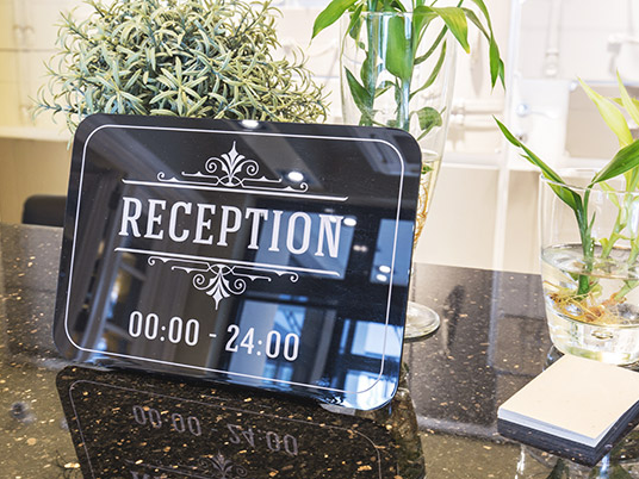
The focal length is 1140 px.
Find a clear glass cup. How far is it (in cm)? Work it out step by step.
Position in the image: (612, 266)
Endpoints: (590, 356), (621, 180)
Apparent span = sqrt((621 - 590)**2 + (356 - 180)**2) = 179 px
True span ~ 11.4 cm
Distance = focal length * true span / apparent span = 1140 * 11.4 / 179 = 72.6 cm
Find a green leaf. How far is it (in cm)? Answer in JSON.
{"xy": [636, 153], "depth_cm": 69.8}
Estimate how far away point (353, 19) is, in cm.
75.7
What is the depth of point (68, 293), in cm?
75.6
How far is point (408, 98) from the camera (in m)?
0.77
